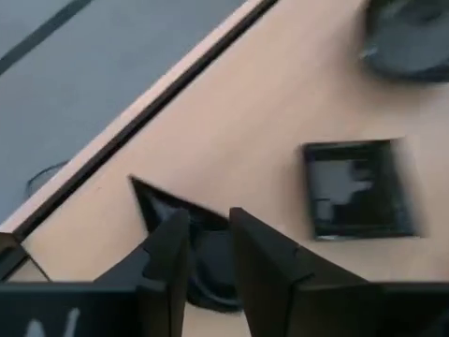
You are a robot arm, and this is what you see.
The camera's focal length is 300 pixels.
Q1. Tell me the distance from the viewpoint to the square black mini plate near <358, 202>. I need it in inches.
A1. It's 7.5 inches away.

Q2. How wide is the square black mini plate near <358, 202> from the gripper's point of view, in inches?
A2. Around 2.4 inches, I'd say.

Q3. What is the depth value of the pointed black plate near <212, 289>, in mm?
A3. 175 millimeters.

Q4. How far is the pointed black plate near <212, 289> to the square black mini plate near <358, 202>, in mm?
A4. The distance is about 106 millimeters.

